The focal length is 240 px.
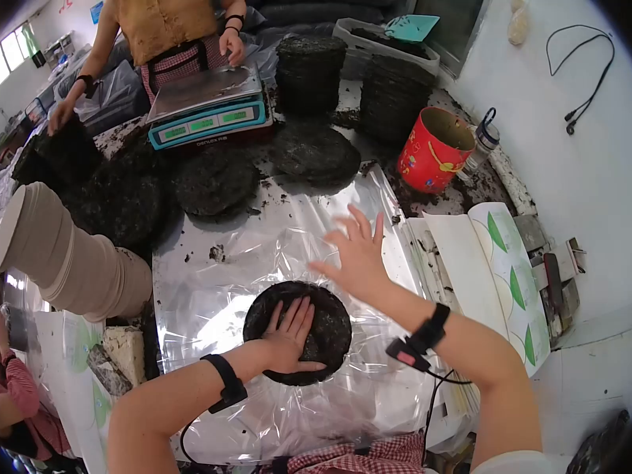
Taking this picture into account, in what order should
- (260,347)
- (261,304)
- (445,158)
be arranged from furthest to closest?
(445,158), (261,304), (260,347)

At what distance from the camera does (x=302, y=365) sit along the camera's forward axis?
0.368 metres

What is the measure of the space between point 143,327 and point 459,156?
0.834 metres

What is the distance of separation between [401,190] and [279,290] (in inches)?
16.69

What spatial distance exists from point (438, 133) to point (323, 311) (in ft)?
2.011

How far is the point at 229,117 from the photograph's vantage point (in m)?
0.554

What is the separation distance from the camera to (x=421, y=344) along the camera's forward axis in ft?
0.914

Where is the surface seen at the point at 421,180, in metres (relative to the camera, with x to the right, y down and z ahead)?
(0.280, -0.150, 0.591)

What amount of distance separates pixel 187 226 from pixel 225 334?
308mm

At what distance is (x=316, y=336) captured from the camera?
0.418 m

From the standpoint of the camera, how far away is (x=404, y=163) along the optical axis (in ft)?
2.015

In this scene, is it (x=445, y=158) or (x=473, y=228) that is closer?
(x=445, y=158)

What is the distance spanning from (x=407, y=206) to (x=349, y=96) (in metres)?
0.511

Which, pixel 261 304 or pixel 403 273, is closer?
pixel 261 304

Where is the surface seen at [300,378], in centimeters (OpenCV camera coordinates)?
(-2.4, 23.1, 34.9)

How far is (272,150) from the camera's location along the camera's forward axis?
1.934 feet

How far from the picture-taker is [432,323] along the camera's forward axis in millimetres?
266

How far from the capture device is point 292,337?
1.299 feet

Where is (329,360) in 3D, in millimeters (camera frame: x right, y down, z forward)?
(24, 208, 369)

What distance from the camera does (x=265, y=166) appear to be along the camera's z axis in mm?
626

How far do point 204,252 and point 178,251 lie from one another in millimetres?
73

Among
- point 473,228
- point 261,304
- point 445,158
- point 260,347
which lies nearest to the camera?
point 260,347

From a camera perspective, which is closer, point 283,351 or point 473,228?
point 283,351
